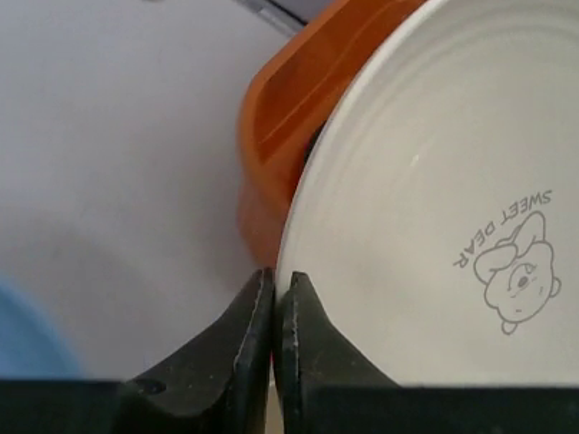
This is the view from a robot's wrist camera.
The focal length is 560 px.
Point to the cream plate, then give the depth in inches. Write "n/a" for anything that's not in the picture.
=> (533, 198), 7.2 inches
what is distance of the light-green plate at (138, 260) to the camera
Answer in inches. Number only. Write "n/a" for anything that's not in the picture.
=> n/a
